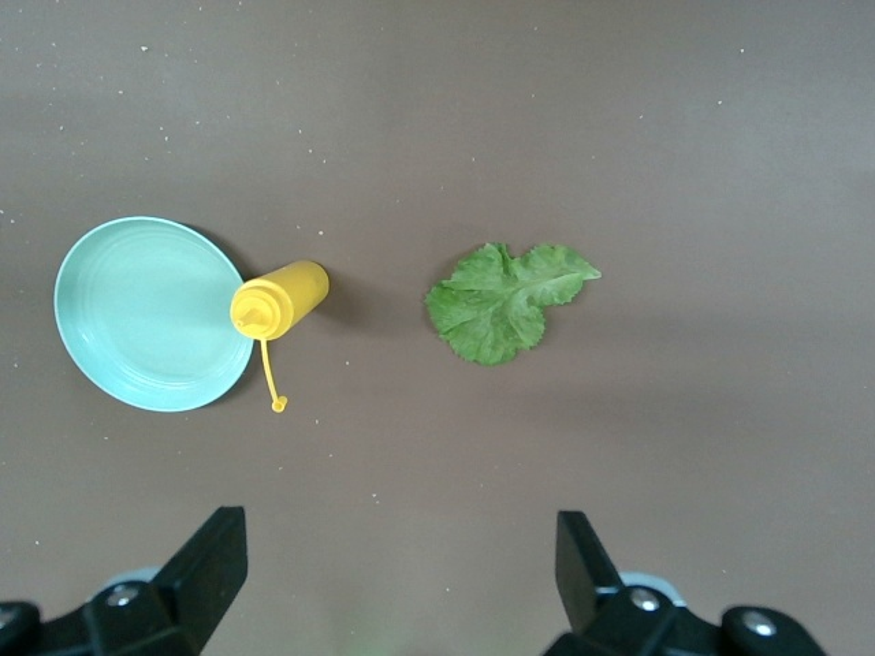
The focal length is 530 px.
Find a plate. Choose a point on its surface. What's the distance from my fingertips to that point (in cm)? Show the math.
Where the fingertips would meet: pixel (406, 523), depth ≈ 16.4 cm
Plate: pixel (144, 287), depth ≈ 53.1 cm
Forward = object depth - fingertip depth = 53.1 - 16.4 = 36.7 cm
Right of the fingertips ≈ -28.9 cm
Down from the fingertips ≈ -10.3 cm
Distance = sqrt(forward^2 + right^2 + down^2) = sqrt(36.7^2 + (-28.9)^2 + (-10.3)^2) = 47.8 cm
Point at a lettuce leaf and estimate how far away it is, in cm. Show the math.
Location: (484, 310)
Edge pixels: (452, 348), (556, 244)
Size in pixels = sqrt((556 - 452)^2 + (348 - 244)^2) = 147 px
True size ≈ 14.6 cm
Distance from the camera = focal length * true size / size in pixels = 530 * 14.6 / 147 = 52.6 cm
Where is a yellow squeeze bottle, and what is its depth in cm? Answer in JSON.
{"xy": [278, 299], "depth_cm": 39.2}
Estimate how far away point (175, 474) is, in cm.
59.2
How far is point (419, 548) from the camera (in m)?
0.61
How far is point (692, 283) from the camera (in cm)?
52.8
